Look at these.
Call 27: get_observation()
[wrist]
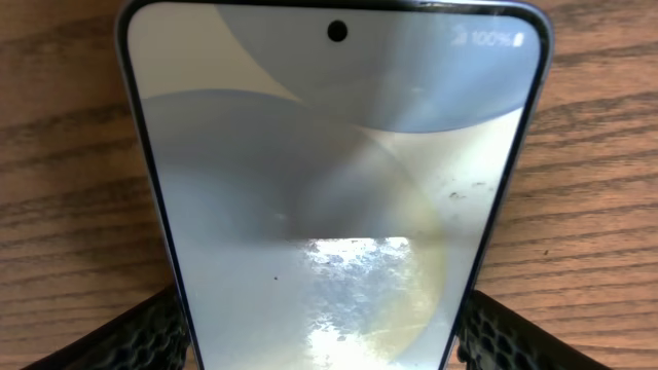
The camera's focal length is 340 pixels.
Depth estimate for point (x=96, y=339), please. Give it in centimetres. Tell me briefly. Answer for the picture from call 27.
Roughly 6.3 centimetres.

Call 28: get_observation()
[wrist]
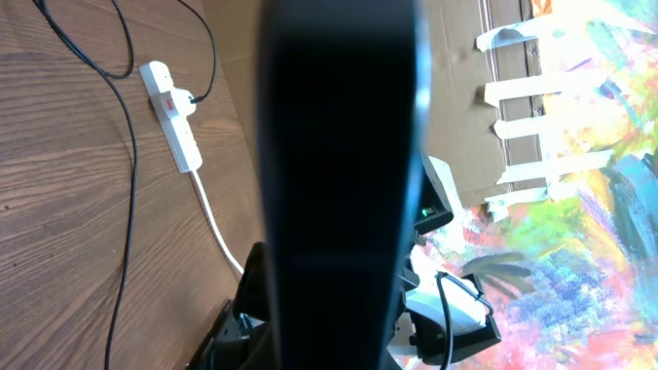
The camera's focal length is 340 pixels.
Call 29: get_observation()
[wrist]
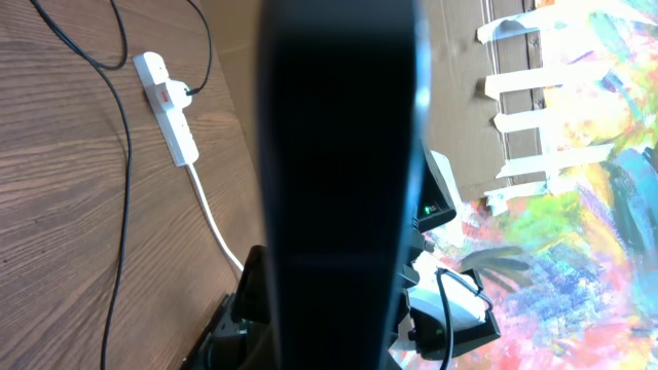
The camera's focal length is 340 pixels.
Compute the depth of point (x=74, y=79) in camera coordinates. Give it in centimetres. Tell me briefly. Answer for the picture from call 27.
6.6 centimetres or so.

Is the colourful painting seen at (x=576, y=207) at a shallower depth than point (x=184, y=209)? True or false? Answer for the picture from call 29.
False

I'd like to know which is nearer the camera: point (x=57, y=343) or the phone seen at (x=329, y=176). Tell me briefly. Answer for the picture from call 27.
The phone seen at (x=329, y=176), I think.

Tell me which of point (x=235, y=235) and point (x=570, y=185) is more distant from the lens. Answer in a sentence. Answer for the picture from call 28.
The more distant is point (x=570, y=185).

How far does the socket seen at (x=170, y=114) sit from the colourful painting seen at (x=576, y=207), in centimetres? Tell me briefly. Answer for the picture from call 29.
Approximately 115.3 centimetres.

